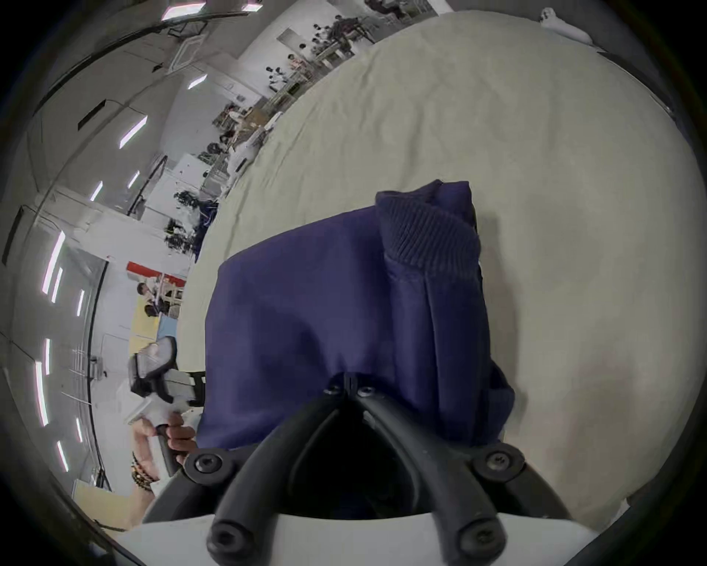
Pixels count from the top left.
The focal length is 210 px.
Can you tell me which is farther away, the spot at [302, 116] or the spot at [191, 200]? My answer is the spot at [191, 200].
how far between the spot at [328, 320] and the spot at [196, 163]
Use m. 6.501 m
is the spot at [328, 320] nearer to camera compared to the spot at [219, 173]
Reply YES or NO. YES.
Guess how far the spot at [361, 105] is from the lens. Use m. The camera is 0.236 m from the spot at [361, 105].
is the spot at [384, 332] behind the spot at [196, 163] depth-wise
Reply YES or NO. NO.
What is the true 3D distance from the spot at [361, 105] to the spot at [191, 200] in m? About 4.551 m, straight-line.
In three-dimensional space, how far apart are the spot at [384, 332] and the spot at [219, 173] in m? Straight line: 5.911 m.
